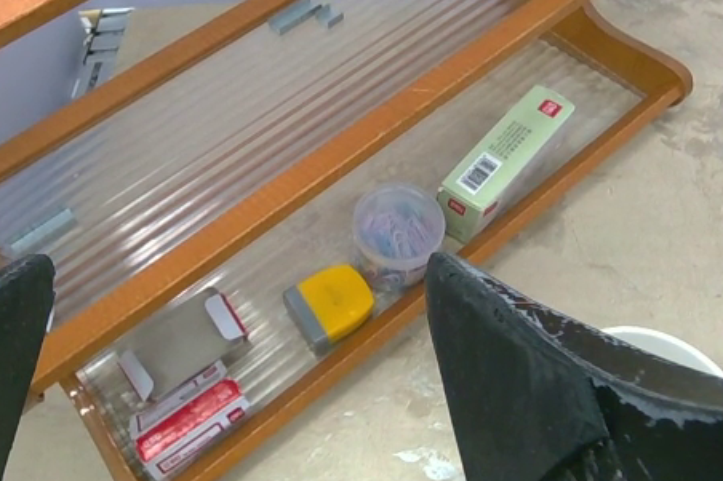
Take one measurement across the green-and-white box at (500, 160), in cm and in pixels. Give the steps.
Real size ≈ 3.5 cm
Opposite edges: (480, 142), (519, 177)
Size in pixels = √((519 − 480)² + (177 − 142)²) = 52 px
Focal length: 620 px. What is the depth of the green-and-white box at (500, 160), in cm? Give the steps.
Depth = focal length × real size / size in pixels = 620 × 3.5 / 52 = 41.7 cm
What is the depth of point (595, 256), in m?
0.43
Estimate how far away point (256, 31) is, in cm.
38.8
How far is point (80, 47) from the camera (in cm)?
69.1
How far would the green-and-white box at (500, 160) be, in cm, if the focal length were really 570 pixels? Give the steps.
Depth = focal length × real size / size in pixels = 570 × 3.5 / 52 = 38.4 cm
